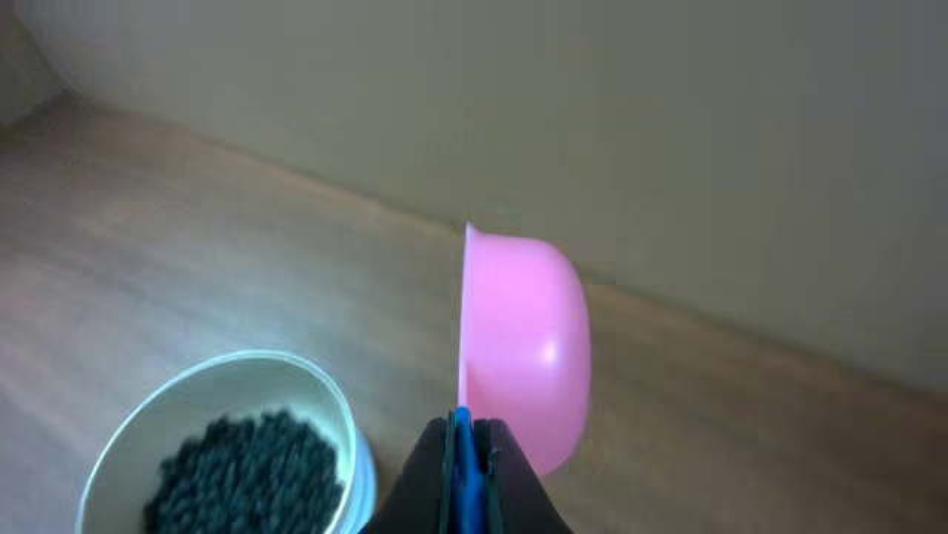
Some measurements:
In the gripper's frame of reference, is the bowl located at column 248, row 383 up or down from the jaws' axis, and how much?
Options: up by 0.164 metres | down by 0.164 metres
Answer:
down by 0.164 metres
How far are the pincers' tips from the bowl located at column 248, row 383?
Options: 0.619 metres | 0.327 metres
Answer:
0.327 metres
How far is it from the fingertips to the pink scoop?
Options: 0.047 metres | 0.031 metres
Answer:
0.031 metres
